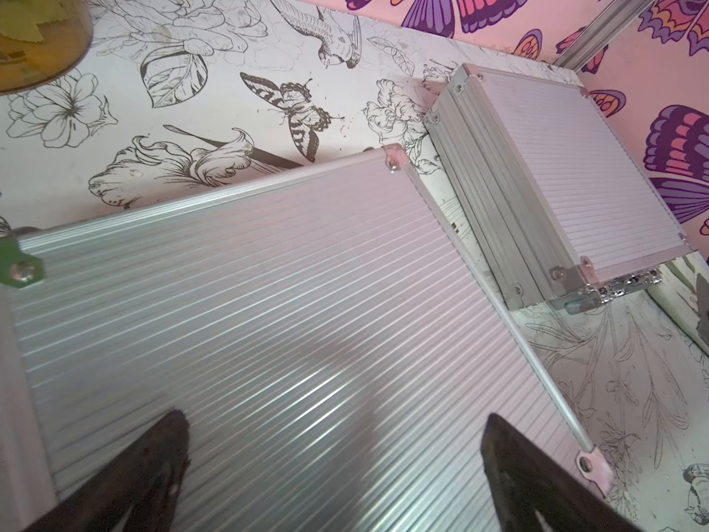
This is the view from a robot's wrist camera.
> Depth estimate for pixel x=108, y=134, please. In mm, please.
181
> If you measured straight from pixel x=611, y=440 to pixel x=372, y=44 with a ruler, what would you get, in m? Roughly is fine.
0.43
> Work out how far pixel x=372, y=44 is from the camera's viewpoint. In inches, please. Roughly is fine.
14
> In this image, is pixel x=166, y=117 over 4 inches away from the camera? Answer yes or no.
yes
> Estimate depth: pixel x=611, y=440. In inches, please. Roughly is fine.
10
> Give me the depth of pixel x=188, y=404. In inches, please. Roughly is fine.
4
